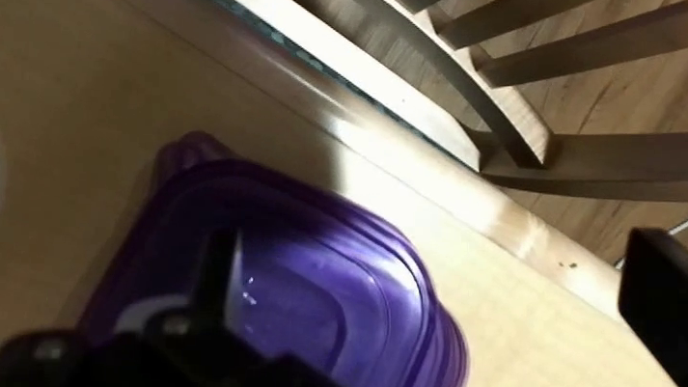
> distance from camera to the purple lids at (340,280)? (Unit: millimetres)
The camera is 349 mm from the purple lids at (340,280).
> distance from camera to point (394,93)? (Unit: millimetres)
The camera is 723 mm from point (394,93).
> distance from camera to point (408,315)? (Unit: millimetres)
The camera is 356 mm from point (408,315).
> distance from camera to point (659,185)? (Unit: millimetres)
The camera is 481 mm from point (659,185).
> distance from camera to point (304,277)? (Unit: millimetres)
The camera is 346 mm from point (304,277).
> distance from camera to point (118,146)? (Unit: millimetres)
The camera is 354 mm from point (118,146).
